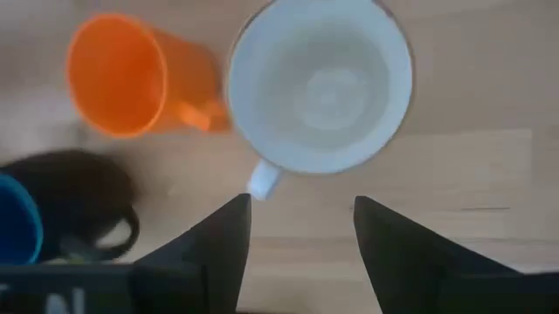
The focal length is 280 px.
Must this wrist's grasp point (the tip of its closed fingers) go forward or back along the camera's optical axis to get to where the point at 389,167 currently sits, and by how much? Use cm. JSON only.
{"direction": "forward", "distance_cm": 14.8}

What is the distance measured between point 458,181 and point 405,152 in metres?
0.05

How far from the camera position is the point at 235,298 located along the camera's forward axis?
80 mm

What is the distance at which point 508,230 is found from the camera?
0.806ft

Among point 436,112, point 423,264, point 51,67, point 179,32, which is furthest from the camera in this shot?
point 51,67

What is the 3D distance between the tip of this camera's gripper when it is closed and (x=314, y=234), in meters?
0.19

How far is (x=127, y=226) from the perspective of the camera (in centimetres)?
33.4

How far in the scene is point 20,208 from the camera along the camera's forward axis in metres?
0.27

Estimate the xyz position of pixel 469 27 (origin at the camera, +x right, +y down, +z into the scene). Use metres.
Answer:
(0.151, -0.102, 0.222)

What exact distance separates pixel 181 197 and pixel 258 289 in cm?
13.2

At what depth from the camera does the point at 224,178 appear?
0.29m

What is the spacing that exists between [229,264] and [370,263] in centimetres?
4.6

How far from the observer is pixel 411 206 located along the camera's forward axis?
0.26 m

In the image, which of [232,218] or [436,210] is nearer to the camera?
[232,218]

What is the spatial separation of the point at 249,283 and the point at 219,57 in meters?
0.24

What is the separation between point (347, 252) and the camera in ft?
0.93

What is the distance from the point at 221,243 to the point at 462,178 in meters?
0.25

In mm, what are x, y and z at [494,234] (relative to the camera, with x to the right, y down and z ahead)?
(191, 68, 249)

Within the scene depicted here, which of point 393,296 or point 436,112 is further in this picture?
point 436,112

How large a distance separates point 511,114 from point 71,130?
43.8cm

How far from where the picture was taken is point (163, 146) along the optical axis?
0.30 meters

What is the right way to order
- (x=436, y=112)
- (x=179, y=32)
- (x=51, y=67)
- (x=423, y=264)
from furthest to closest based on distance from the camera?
(x=51, y=67) → (x=179, y=32) → (x=436, y=112) → (x=423, y=264)

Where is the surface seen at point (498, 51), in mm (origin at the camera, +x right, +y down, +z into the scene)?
(173, -83, 222)

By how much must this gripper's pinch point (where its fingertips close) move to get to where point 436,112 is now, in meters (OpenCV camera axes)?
(0.123, -0.056, 0.131)

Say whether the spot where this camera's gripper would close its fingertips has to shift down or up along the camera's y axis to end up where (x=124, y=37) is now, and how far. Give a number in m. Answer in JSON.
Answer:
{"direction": "up", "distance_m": 0.109}

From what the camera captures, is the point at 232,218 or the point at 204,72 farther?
the point at 204,72

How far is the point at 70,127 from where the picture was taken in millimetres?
325
